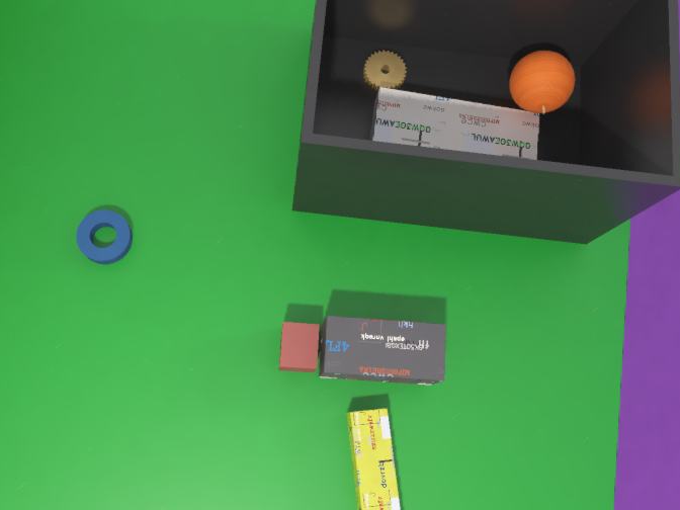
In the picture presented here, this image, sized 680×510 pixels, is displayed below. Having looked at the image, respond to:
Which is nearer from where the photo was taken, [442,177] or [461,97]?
[442,177]

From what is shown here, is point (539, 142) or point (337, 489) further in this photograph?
point (539, 142)

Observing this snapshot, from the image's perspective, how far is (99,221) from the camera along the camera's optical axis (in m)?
0.857

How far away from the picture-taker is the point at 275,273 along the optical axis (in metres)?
0.883

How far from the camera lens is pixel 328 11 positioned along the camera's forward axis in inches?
35.85

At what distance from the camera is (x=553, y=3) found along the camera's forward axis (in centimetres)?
86.1

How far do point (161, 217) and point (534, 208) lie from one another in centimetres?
44.7

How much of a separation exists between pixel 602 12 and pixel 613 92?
0.095 m

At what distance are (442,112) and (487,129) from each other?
5.9 centimetres

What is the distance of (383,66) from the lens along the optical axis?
95.3 cm

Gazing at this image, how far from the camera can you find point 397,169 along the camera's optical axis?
0.740 metres

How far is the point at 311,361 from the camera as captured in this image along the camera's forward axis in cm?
80.9

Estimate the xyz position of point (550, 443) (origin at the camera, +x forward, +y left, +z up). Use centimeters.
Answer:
(86.8, -25.1, -22.5)

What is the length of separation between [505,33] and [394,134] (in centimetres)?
20.0

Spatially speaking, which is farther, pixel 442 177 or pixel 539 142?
pixel 539 142

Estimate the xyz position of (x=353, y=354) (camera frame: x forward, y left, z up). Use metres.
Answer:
(0.794, -0.015, -0.110)

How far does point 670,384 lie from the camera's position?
1379 millimetres
